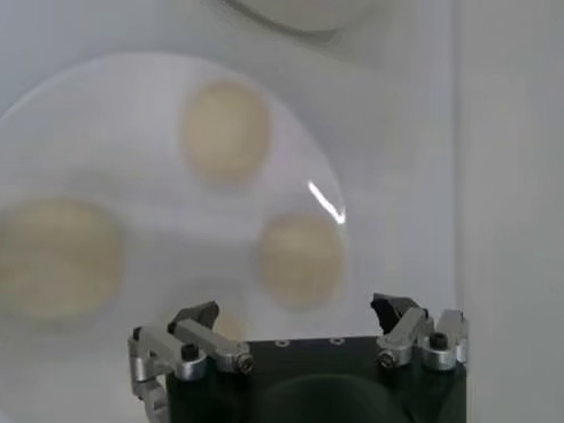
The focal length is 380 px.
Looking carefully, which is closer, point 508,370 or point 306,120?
point 306,120

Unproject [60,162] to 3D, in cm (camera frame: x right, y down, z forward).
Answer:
(-16.0, -3.5, 26.9)

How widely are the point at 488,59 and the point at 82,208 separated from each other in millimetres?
551

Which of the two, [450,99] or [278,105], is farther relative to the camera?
[450,99]

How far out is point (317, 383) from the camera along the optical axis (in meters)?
0.14

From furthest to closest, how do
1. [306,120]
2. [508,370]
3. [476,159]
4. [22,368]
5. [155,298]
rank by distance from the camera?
[476,159] → [508,370] → [306,120] → [155,298] → [22,368]

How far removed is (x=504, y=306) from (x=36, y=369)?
0.50 meters

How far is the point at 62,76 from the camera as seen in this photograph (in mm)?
267

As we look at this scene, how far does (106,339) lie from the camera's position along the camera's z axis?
0.908 feet

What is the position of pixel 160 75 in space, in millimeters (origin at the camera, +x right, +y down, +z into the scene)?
(-100, -111, 310)

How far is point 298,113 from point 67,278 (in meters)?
0.27

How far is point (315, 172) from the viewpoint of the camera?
0.39 meters

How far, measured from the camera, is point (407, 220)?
48.2 cm

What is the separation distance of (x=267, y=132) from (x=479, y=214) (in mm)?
331

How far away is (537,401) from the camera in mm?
428

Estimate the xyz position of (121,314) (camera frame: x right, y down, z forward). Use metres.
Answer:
(-0.123, 0.078, 0.285)

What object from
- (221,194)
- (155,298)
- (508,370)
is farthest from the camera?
(508,370)

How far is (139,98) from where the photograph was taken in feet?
0.99

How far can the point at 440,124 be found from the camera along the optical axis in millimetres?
544

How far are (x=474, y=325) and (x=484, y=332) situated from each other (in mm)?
15

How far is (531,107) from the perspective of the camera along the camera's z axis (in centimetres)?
47.6

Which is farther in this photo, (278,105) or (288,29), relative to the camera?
(288,29)

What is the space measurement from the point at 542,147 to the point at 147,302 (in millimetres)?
475
